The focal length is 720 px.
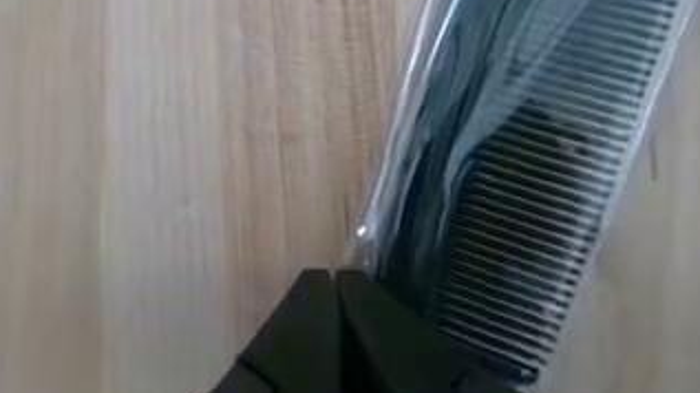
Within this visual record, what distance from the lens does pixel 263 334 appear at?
0.270ft

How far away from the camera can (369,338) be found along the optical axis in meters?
0.08

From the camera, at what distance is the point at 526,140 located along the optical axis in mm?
103

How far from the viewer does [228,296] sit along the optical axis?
0.341 ft

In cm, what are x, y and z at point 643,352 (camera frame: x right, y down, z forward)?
(4.1, 2.2, 10.6)

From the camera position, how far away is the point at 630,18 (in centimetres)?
10.3

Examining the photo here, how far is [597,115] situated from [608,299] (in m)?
0.03

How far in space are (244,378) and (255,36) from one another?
0.05 meters

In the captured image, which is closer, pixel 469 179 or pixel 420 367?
pixel 420 367

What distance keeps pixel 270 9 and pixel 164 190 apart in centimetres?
3.1

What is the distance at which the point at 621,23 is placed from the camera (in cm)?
10.3

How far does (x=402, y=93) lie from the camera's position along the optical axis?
0.338 feet

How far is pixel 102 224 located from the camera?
0.10m

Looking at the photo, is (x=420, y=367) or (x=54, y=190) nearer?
(x=420, y=367)

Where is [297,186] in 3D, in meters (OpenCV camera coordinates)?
(-0.008, -0.001, 0.104)

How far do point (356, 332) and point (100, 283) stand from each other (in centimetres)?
4.2

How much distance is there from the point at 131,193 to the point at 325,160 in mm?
29

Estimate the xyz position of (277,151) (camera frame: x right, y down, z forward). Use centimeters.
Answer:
(-1.1, -0.7, 10.4)

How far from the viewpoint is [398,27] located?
0.339ft

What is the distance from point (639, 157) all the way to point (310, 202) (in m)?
0.05

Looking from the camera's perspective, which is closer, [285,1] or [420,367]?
[420,367]
